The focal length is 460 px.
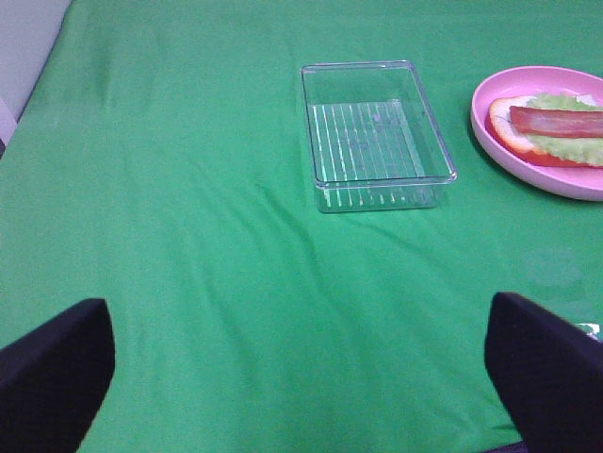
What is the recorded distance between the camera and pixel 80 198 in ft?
1.551

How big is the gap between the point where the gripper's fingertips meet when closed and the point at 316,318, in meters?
0.279

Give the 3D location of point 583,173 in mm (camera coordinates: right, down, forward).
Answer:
(298, -34, 493)

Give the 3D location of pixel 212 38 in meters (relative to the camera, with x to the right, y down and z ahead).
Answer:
(-0.125, -0.239, 0.668)

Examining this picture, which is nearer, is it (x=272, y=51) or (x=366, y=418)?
(x=366, y=418)

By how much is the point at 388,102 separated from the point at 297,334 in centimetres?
32.5

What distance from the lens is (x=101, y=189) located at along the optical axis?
48.1 cm

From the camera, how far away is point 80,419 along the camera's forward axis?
10.4cm

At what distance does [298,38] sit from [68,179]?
369 mm

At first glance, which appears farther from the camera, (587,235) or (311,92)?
(311,92)

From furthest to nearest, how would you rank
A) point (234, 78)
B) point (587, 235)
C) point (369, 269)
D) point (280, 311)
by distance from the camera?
point (234, 78)
point (587, 235)
point (369, 269)
point (280, 311)

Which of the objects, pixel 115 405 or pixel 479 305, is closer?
pixel 115 405

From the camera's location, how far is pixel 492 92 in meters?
0.564

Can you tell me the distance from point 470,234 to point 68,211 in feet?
1.291

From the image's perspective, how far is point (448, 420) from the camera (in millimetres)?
343

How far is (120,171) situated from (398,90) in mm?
336

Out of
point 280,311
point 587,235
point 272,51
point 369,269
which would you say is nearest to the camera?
point 280,311

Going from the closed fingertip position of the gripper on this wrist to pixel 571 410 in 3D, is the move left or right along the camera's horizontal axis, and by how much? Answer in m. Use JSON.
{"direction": "right", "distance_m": 0.052}

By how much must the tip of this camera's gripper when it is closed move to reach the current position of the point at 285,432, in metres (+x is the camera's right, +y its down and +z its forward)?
(-0.010, 0.131, 0.216)

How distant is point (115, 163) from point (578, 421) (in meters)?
0.496

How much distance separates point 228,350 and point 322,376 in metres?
0.077

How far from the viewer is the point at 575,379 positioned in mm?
88

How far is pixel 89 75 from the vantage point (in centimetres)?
60.6

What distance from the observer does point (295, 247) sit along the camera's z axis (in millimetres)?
437

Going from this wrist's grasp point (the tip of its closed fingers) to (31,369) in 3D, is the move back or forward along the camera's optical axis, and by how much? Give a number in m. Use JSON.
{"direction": "back", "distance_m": 0.035}

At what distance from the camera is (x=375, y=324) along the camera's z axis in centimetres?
38.9

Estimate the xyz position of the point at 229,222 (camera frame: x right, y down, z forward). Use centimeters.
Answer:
(-6.9, 1.6, 45.6)
